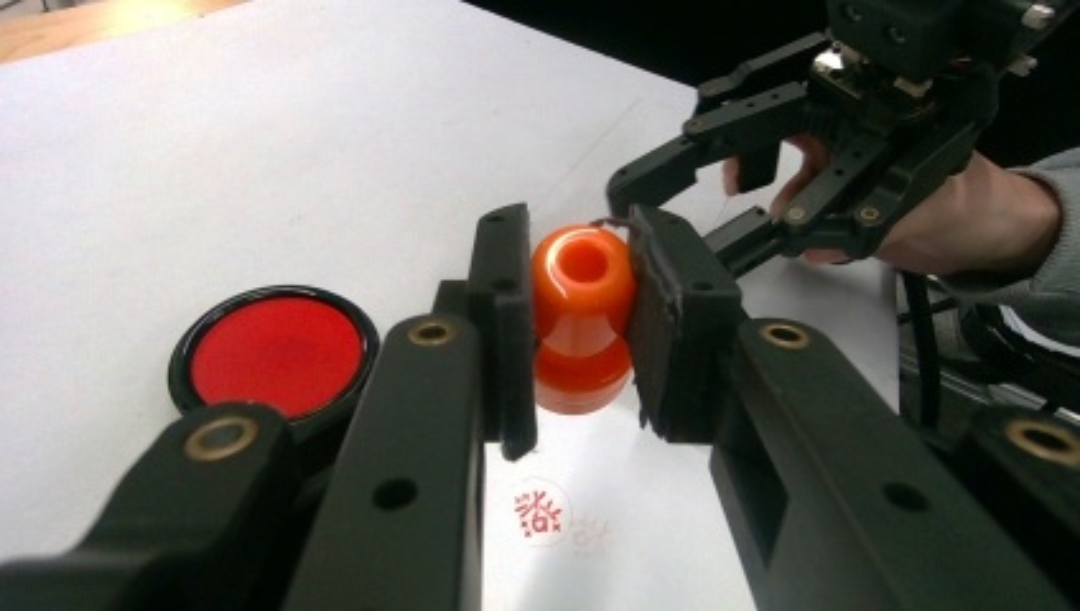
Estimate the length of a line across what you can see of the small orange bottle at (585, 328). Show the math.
Physical size ≈ 3.6 cm
Opposite edges: (583, 225), (587, 410)
Size in pixels = sqrt((587 - 583)^2 + (410 - 225)^2) = 185 px
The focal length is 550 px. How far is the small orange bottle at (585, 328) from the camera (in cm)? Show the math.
Depth = focal length * physical size / size in pixels = 550 * 3.6 / 185 = 10.7 cm
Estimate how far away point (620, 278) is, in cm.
9.9
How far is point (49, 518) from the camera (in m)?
0.156
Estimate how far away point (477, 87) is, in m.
0.391
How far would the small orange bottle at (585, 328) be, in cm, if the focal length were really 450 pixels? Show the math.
Depth = focal length * physical size / size in pixels = 450 * 3.6 / 185 = 8.8 cm
